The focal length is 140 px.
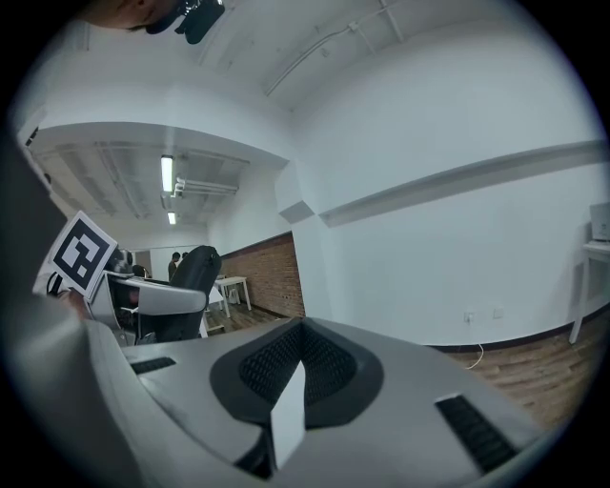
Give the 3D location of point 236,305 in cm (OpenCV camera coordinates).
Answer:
(-155.5, 140.2, 291.9)

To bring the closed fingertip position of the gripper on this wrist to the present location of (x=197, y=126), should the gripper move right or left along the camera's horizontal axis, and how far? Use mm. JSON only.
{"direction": "left", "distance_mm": 739}

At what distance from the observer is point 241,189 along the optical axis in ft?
7.799

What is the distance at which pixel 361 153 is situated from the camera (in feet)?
3.149

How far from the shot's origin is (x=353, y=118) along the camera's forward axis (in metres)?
0.946

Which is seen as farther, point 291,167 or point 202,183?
point 202,183

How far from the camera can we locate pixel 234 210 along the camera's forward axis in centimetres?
259.5

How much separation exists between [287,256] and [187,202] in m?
3.055

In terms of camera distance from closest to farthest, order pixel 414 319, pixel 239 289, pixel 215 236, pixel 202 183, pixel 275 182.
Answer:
pixel 414 319, pixel 275 182, pixel 202 183, pixel 239 289, pixel 215 236

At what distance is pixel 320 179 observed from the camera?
1224 mm

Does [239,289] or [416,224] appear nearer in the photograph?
[416,224]

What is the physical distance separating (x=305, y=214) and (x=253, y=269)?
1.653 meters

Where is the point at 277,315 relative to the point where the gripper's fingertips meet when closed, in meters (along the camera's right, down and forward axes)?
(-0.439, 1.088, 2.023)

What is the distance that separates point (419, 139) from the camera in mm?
681

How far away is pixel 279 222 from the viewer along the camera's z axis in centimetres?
173.6

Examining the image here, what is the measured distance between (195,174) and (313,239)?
263.3 centimetres

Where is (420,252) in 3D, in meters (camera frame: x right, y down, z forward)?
(0.849, 0.065, 0.900)

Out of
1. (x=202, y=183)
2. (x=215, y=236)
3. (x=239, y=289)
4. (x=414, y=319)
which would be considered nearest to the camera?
(x=414, y=319)

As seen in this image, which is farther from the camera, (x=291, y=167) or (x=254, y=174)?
(x=254, y=174)

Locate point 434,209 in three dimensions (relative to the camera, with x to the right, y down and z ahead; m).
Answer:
(0.912, -0.243, 0.812)

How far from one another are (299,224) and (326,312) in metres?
0.894

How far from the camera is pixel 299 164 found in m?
1.280

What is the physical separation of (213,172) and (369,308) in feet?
10.563

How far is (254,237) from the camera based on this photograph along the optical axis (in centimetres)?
214.8

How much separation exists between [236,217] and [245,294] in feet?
4.906

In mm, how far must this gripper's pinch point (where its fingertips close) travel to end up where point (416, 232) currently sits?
1161

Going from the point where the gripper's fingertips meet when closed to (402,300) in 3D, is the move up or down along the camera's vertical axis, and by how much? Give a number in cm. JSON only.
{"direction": "down", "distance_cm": 41.2}
